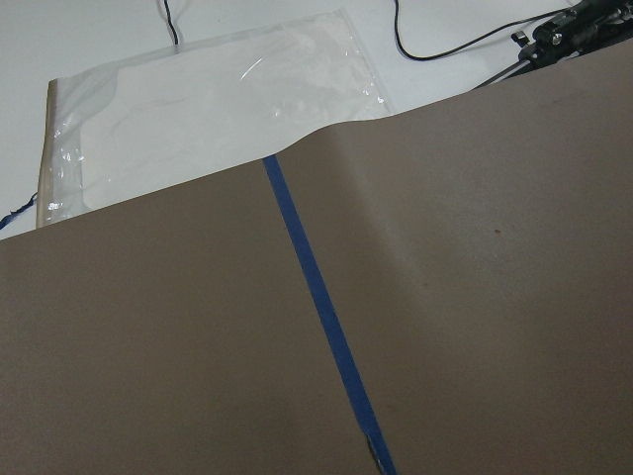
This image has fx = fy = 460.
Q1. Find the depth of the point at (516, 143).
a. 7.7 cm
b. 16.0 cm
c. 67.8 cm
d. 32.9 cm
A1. d.

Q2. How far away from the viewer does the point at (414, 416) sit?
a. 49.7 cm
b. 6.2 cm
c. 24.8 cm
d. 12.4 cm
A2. c.

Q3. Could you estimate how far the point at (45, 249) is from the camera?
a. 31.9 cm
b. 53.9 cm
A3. a.

